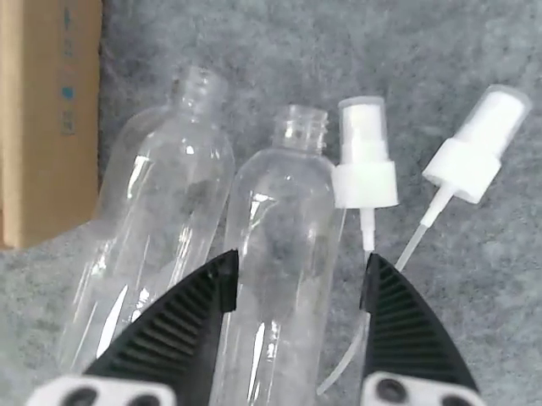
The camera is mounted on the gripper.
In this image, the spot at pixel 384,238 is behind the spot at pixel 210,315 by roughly 5.8 cm.
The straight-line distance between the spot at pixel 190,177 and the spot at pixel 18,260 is 8.2 cm.
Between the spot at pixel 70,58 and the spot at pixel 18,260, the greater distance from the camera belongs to the spot at pixel 18,260.
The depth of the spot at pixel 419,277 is 16.5 cm.
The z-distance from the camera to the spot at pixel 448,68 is 15.2 cm.
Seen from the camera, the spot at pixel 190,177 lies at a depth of 15.6 cm.
